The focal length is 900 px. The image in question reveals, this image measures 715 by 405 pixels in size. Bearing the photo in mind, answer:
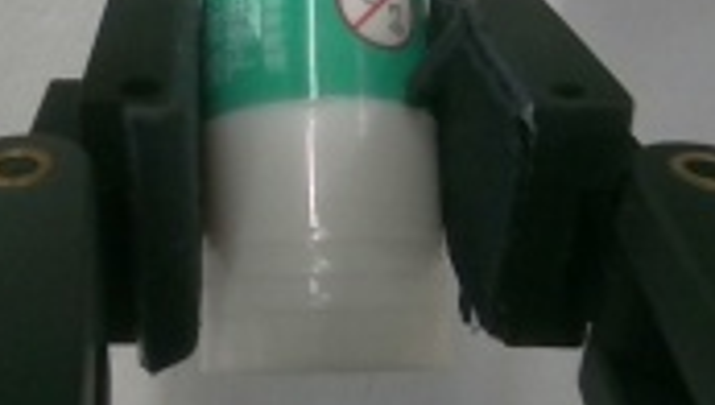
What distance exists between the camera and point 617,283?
0.247 feet

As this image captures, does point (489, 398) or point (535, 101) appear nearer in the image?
point (535, 101)

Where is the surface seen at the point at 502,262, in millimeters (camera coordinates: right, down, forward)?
(12, 5, 76)

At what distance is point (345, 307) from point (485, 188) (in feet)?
0.051

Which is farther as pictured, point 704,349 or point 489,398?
point 489,398

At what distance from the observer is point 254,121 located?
79 millimetres

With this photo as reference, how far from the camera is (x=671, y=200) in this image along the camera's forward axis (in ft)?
0.234

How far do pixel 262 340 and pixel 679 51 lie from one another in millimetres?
107

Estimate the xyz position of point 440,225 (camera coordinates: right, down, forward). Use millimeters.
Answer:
(7, 2, 84)

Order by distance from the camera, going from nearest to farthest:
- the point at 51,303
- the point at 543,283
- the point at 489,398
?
the point at 51,303
the point at 543,283
the point at 489,398

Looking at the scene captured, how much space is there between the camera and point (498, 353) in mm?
146

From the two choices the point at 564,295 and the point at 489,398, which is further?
the point at 489,398

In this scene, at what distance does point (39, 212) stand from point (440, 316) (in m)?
0.036

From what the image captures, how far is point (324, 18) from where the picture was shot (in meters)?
0.079

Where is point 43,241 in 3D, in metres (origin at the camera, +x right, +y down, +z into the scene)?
(-0.022, 0.003, 0.062)

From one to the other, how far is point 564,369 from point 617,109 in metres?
0.082

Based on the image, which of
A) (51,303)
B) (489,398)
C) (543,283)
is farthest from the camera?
(489,398)

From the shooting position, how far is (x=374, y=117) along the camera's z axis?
0.079 m

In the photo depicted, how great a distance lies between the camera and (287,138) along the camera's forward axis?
0.078m

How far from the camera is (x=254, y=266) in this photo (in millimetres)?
78

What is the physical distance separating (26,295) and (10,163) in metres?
0.018

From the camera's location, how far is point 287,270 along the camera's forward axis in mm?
77
